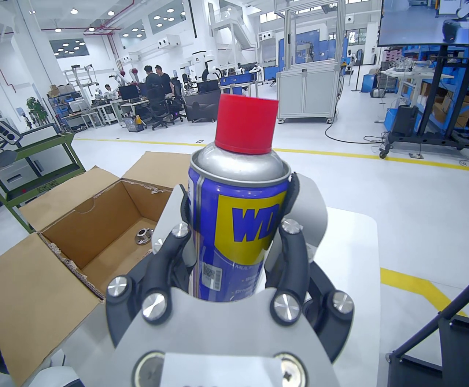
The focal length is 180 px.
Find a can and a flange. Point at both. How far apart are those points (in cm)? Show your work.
Can: pixel (240, 165), depth ≈ 8.8 cm
Flange: pixel (143, 236), depth ≈ 49.6 cm
Difference in the image plane ≈ 28.8 cm
Depth difference = 49.6 - 8.8 = 40.8 cm
Total distance = √(difference in the image plane² + depth difference²) = √(28.8² + 40.8²) = 49.9 cm
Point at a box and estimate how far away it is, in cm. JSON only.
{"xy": [55, 286], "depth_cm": 24.7}
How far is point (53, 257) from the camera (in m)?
0.29
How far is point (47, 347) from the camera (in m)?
0.18
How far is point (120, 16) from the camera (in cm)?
527.5
